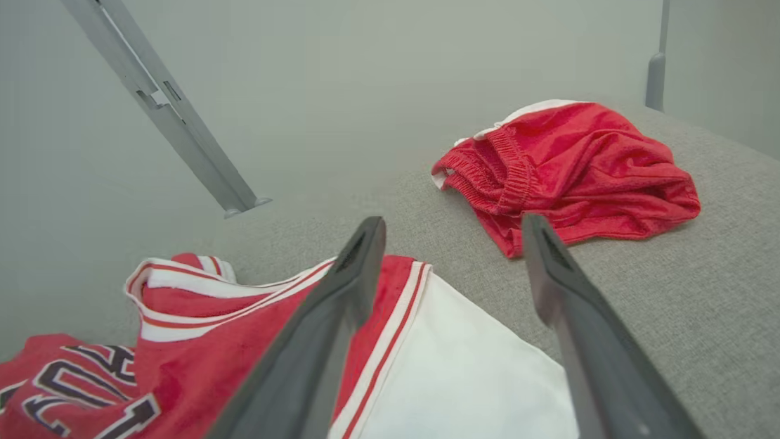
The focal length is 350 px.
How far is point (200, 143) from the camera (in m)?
0.644
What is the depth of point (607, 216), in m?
0.256
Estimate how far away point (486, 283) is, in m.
0.238
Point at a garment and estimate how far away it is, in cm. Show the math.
Location: (563, 164)
Endpoints: (457, 189), (673, 158)
Size in pixels = √((673 - 457)² + (189 - 158)²) = 218 px
Real size ≈ 15.9 cm
Depth = focal length × real size / size in pixels = 350 × 15.9 / 218 = 25.5 cm
